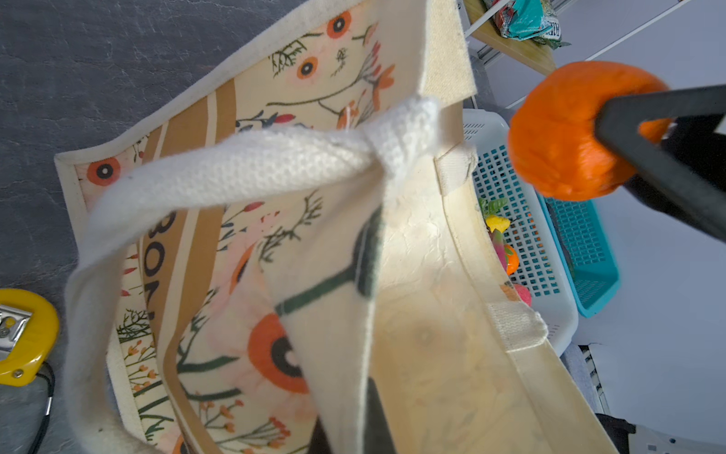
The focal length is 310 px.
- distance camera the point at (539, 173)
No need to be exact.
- Around 0.17m
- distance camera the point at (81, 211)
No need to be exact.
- Around 0.25m
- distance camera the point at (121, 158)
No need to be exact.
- Around 0.26m
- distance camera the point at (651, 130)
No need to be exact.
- Around 0.14m
